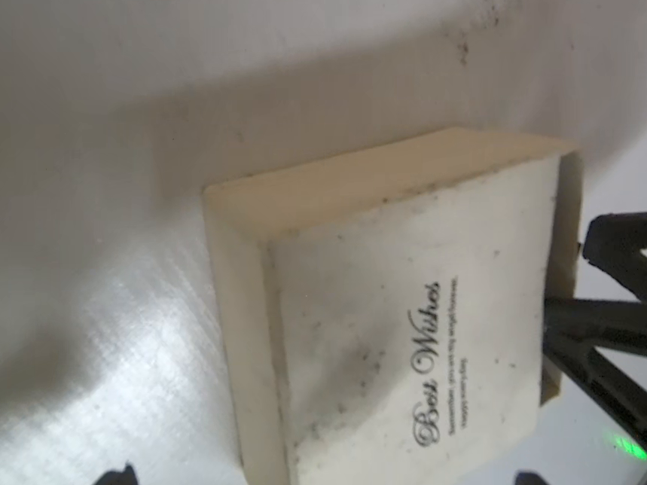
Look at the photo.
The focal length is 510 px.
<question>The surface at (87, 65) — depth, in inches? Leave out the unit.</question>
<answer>3.6</answer>
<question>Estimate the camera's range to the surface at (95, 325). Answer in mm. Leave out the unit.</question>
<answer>107</answer>
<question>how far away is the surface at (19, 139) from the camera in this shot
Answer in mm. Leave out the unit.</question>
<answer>89</answer>
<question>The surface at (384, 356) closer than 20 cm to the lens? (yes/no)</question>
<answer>Yes</answer>
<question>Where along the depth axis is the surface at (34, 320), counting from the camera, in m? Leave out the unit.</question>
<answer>0.100</answer>
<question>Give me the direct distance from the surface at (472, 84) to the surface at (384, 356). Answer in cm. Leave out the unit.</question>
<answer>7.9</answer>
